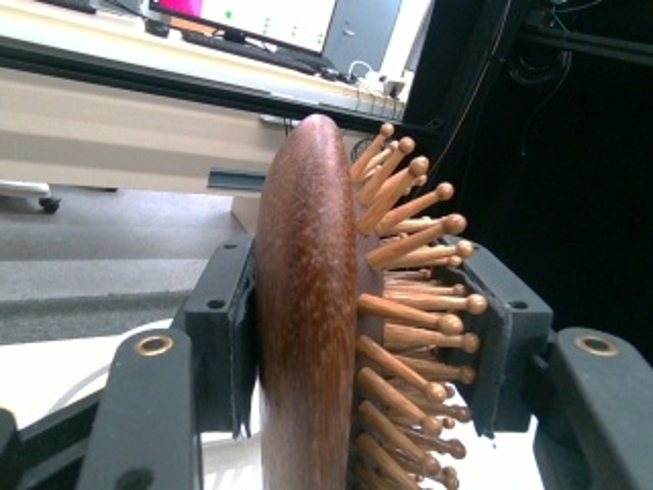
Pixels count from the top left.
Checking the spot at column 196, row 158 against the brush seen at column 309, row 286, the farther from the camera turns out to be the spot at column 196, row 158.
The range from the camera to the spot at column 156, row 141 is 1.23 m.
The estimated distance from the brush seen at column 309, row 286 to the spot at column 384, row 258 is 0.03 m.
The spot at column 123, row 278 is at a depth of 1.40 m.
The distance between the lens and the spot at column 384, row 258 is 0.10 m.
